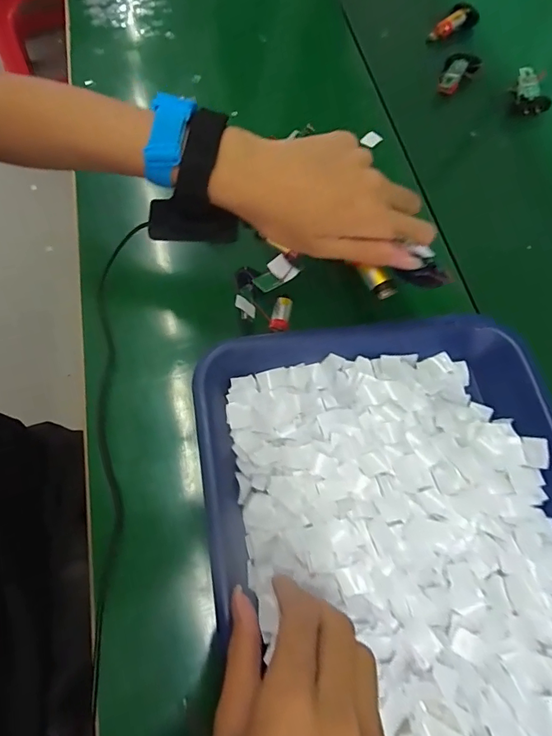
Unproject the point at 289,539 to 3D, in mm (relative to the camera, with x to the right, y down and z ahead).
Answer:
(2, 115, 337)

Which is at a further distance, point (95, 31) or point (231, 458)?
point (95, 31)

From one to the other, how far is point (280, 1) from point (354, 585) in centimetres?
63.3

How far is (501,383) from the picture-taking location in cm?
38.6

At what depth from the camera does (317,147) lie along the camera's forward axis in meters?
0.29

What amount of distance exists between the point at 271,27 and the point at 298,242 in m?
0.39

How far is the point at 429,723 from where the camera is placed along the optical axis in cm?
32.0

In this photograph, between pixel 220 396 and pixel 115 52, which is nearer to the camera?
pixel 220 396

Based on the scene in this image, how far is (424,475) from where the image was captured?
35.9 cm

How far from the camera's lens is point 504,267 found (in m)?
0.55

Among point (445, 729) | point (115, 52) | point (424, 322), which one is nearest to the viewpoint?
point (445, 729)

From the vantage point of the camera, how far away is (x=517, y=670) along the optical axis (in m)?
0.34

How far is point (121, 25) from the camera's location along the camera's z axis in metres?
0.48

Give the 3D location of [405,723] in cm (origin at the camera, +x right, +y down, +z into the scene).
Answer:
(6.7, 20.6, 31.8)

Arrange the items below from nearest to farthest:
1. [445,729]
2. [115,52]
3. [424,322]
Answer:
[445,729], [424,322], [115,52]

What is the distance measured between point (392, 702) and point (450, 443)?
166 millimetres

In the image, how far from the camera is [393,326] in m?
0.38

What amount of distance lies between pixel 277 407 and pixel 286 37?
18.16 inches

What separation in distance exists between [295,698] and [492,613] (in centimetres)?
17.4

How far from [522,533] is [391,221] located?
229 mm

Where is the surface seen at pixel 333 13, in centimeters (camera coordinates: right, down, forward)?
(6.7, -44.3, 52.5)

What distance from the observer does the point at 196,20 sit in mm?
489
